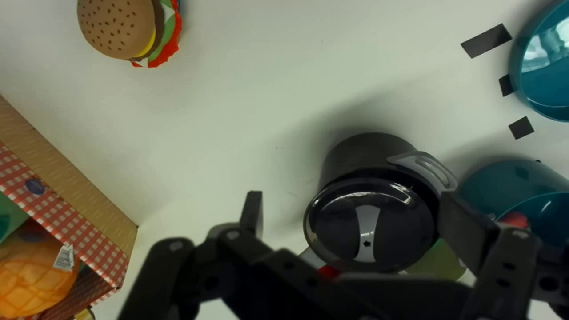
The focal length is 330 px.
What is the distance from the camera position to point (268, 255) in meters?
0.098

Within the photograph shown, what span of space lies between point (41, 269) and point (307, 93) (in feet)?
1.015

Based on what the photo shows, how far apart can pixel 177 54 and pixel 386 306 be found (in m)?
0.314

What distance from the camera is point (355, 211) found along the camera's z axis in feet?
0.899

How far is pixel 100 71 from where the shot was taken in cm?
34.3

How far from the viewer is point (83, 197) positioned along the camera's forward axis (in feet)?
1.224

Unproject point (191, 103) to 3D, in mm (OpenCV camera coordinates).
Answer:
(-101, -61, 349)

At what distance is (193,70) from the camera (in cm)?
33.4

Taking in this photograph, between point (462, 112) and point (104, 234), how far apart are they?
40.3 centimetres

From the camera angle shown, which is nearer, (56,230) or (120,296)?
(56,230)

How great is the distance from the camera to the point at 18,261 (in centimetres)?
30.6

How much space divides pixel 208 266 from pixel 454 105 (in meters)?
0.303

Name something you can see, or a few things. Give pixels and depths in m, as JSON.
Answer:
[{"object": "lid", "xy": [338, 226], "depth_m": 0.290}]

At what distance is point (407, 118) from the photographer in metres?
0.335

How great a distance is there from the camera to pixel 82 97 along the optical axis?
14.07 inches

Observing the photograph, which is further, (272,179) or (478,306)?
(272,179)

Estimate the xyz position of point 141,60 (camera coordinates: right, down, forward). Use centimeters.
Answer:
(-12.9, -9.0, 29.0)

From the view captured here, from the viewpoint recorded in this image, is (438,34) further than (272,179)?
No
